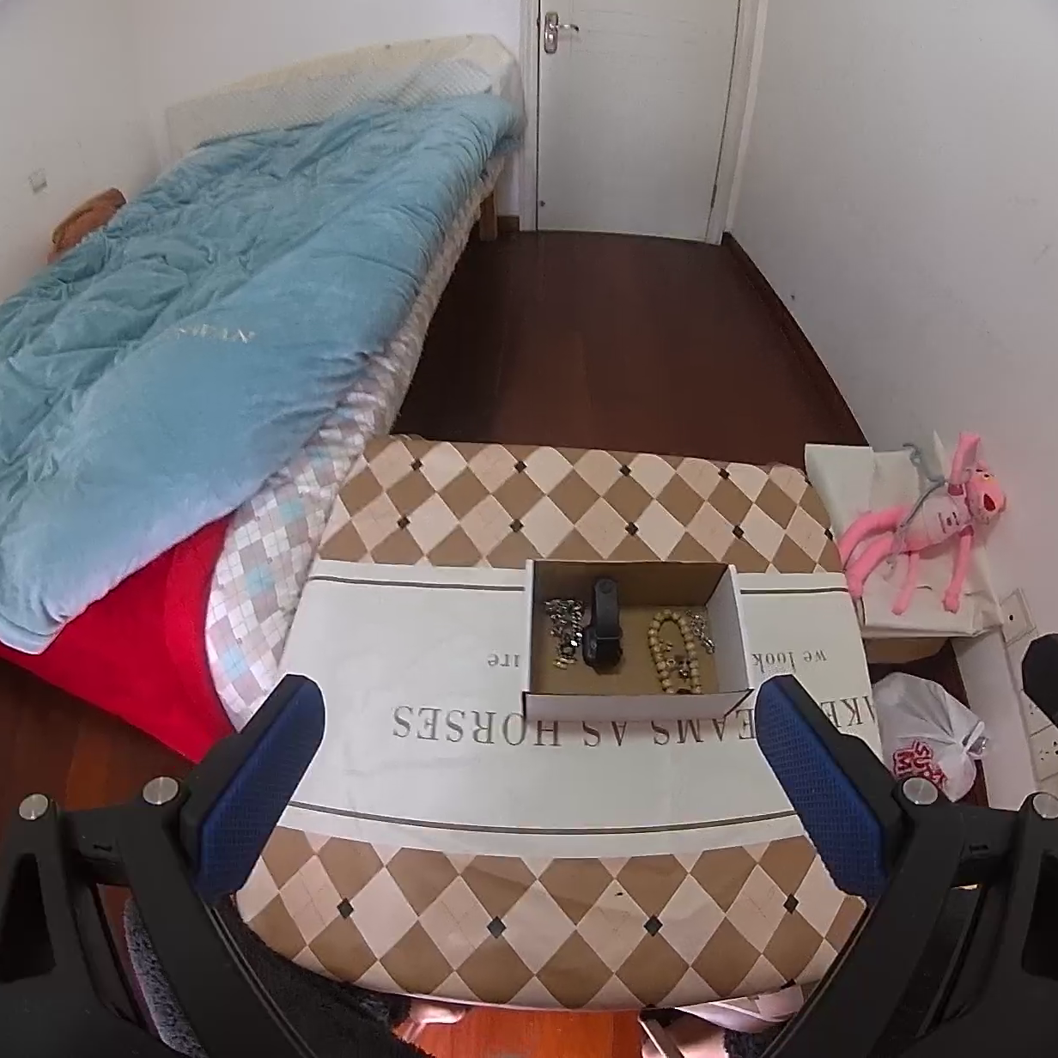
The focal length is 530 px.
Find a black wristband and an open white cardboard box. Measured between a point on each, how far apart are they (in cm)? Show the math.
Black wristband: at (606, 634), depth ~ 42.5 cm
Open white cardboard box: at (632, 702), depth ~ 38.1 cm
Difference in the image plane ~ 4.8 cm
Depth difference = 42.5 - 38.1 = 4.4 cm
Total distance = sqrt(difference in the image plane**2 + depth difference**2) = sqrt(4.8**2 + 4.4**2) = 6.5 cm
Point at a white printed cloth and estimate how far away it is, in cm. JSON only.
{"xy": [404, 629], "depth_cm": 47.5}
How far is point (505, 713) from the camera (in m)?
0.429
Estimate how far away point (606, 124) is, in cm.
170.1
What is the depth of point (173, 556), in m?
0.438
